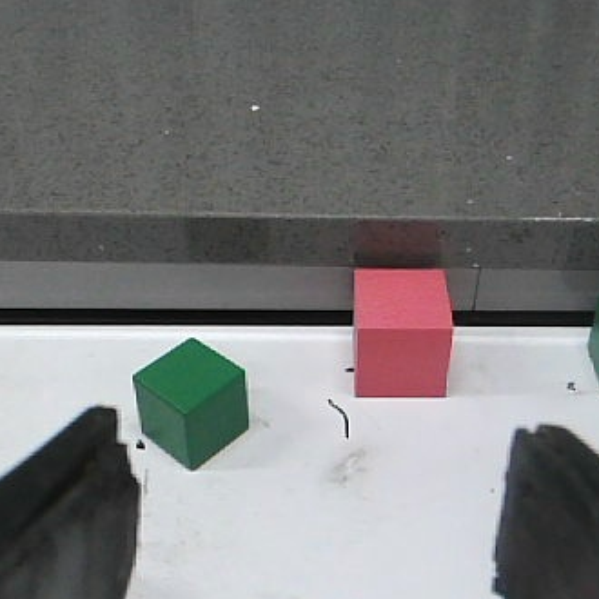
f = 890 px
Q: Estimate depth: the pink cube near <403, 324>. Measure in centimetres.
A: 54.1 cm
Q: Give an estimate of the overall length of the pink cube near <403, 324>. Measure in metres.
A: 0.082 m
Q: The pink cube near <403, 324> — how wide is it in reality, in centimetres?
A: 5.8 cm
